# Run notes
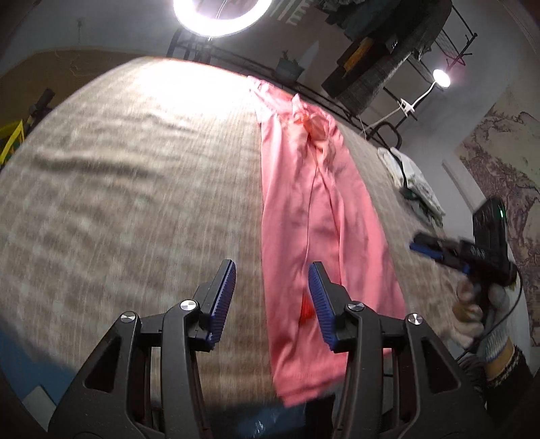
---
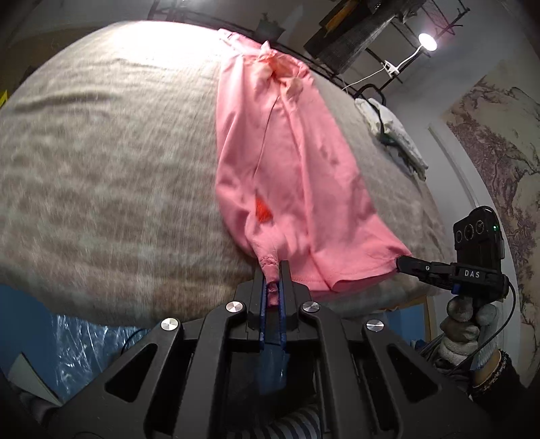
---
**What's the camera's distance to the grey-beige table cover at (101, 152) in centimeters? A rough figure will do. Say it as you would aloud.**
twelve centimetres

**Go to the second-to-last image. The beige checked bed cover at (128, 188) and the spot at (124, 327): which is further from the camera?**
the beige checked bed cover at (128, 188)

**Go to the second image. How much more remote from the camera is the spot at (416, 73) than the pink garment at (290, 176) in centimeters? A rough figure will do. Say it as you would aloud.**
eighty-seven centimetres

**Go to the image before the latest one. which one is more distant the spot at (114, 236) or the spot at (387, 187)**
the spot at (387, 187)

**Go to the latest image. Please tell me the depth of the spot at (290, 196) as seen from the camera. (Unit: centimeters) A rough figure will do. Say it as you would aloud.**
twenty centimetres

